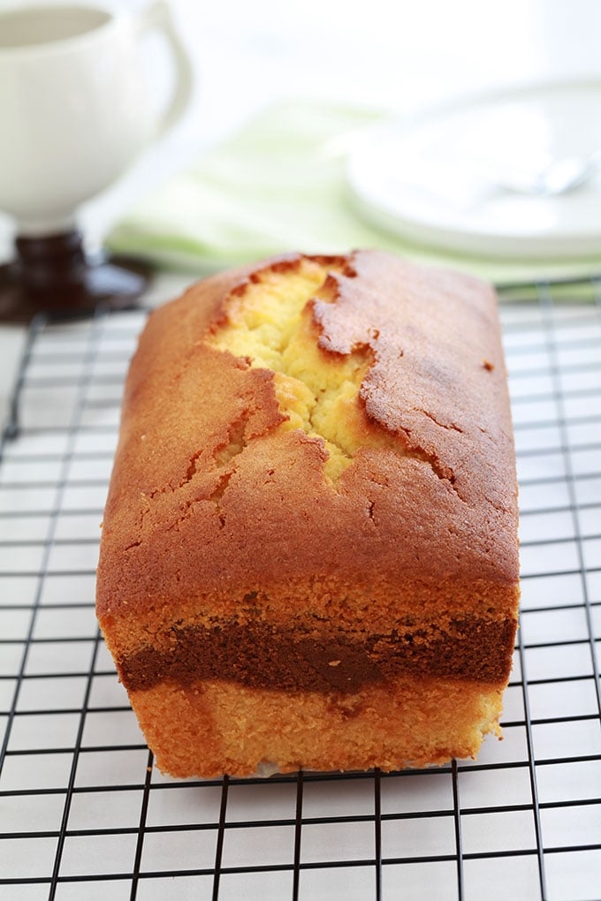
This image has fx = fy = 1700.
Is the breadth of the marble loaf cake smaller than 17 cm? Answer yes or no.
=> Yes.
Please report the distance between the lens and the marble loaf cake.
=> About 39.6 cm.
